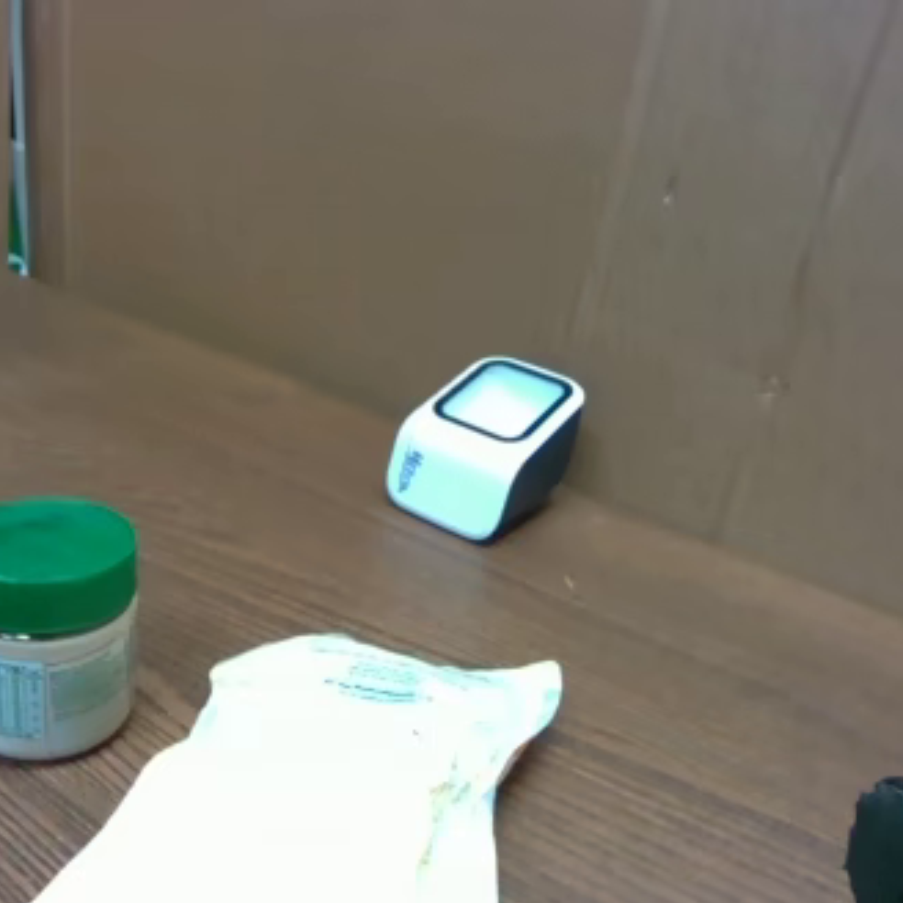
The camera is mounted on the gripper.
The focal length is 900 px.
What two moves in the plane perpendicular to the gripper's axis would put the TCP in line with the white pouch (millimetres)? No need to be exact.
left: 47 mm, down: 160 mm
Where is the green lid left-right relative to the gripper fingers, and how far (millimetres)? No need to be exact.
left: 144 mm
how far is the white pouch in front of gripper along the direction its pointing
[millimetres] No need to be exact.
around 140 mm
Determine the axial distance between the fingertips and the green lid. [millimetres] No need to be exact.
around 217 mm
